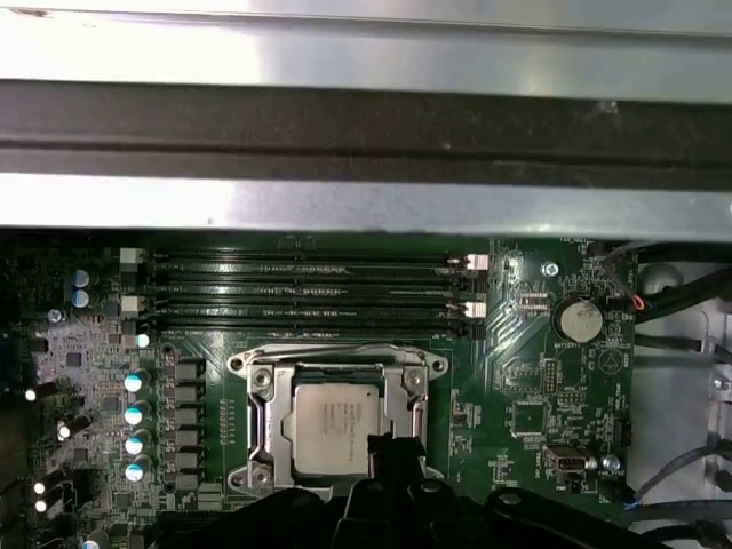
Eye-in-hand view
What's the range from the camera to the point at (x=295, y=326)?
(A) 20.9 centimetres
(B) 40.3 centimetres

(A) 20.9 centimetres

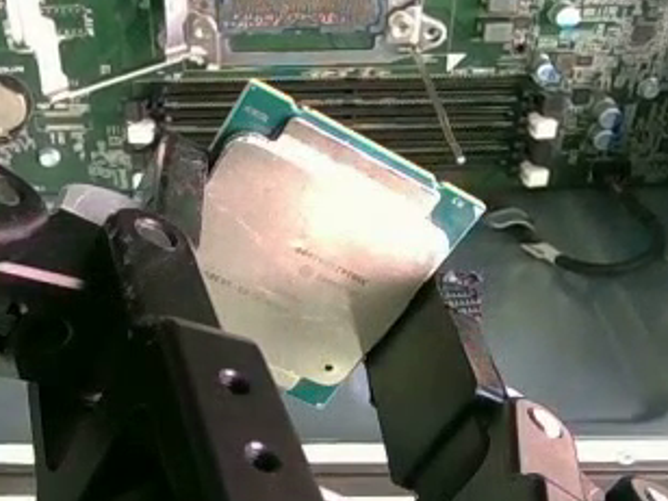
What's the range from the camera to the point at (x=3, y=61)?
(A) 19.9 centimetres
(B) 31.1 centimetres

(B) 31.1 centimetres

